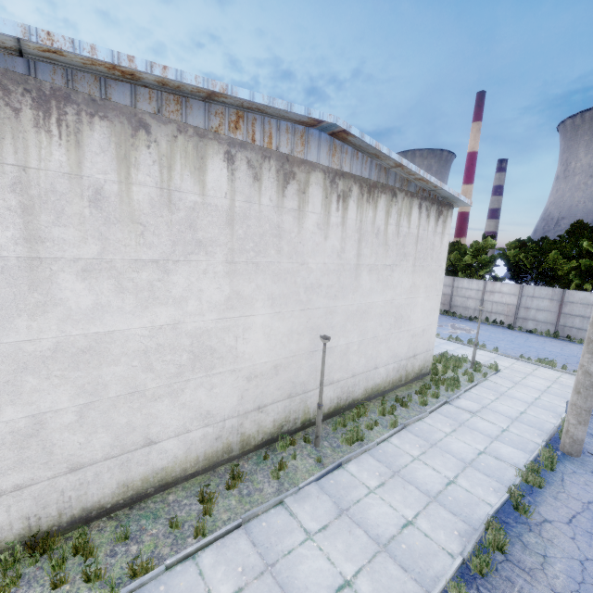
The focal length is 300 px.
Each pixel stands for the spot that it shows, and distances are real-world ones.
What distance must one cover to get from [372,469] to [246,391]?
156 inches

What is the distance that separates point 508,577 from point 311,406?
5546 millimetres

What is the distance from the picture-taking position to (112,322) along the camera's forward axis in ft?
18.5

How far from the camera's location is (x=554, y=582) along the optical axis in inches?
212

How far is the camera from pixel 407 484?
7492mm

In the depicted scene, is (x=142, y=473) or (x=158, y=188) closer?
(x=158, y=188)

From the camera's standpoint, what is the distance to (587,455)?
9.05 m

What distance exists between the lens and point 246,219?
7004mm

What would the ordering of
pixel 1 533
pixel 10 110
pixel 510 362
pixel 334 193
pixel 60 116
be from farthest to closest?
1. pixel 510 362
2. pixel 334 193
3. pixel 1 533
4. pixel 60 116
5. pixel 10 110

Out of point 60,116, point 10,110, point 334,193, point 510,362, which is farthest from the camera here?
point 510,362

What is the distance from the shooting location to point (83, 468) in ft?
18.8

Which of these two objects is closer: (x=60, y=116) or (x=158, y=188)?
(x=60, y=116)

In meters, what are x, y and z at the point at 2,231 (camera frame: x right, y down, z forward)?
(-4.48, -1.00, 4.52)

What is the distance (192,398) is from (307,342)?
355 cm

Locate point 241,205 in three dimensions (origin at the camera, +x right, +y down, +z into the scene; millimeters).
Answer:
(-1278, -2115, 6871)

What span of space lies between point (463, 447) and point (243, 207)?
9.48 meters

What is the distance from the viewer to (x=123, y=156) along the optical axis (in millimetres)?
5316

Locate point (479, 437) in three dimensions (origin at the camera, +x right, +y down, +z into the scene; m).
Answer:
(5.93, 4.58, 9.61)

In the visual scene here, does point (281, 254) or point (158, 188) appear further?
point (281, 254)

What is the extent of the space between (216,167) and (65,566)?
780 cm

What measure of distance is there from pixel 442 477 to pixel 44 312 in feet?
31.6

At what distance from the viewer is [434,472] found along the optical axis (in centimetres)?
796

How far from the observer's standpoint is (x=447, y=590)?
5156 millimetres
